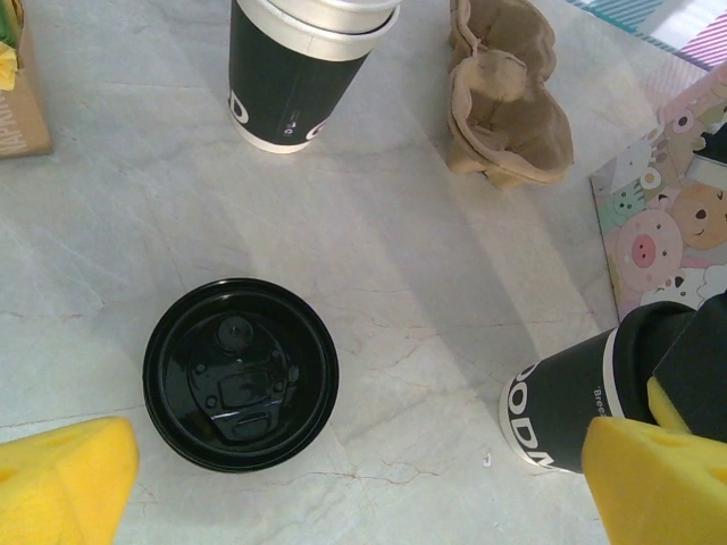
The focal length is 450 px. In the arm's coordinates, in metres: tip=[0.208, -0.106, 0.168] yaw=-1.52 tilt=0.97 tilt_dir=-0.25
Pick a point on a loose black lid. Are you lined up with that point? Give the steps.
Loose black lid: at (241, 372)
Where the gripper would land if it went straight down: (251, 467)
Offset right in the picture ≈ -0.007 m
Offset up in the picture ≈ 0.044 m
Picture right, in the arm's axes = (cos(yaw), sin(yaw)) = (cos(-1.52), sin(-1.52)) = (0.051, -0.999)
Picture up, in the arm's axes = (-sin(yaw), cos(yaw)) = (0.999, 0.051)
Move = offset right × picture right + offset up × picture up = -0.007 × (0.051, -0.999) + 0.044 × (0.999, 0.051) = (0.044, 0.009) m
New position = tip + move = (0.208, -0.106) + (0.044, 0.009) = (0.252, -0.097) m
Length of the move = √(0.044² + 0.009²) = 0.045 m
Lined up (within 0.02 m)? 0.045 ≥ 0.02, so no
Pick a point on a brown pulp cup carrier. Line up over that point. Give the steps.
Brown pulp cup carrier: at (506, 102)
Where the gripper would land if it went straight down: (251, 467)
Offset right in the picture ≈ 0.180 m
Offset up in the picture ≈ 0.276 m
Picture right, in the arm's axes = (cos(yaw), sin(yaw)) = (cos(-1.52), sin(-1.52)) = (0.051, -0.999)
Picture up, in the arm's axes = (-sin(yaw), cos(yaw)) = (0.999, 0.051)
Move = offset right × picture right + offset up × picture up = 0.180 × (0.051, -0.999) + 0.276 × (0.999, 0.051) = (0.285, -0.166) m
New position = tip + move = (0.208, -0.106) + (0.285, -0.166) = (0.493, -0.272) m
Length of the move = √(0.285² + (-0.166)²) = 0.330 m
Lined up before moving (within 0.02 m)? 0.330 ≥ 0.02, so no
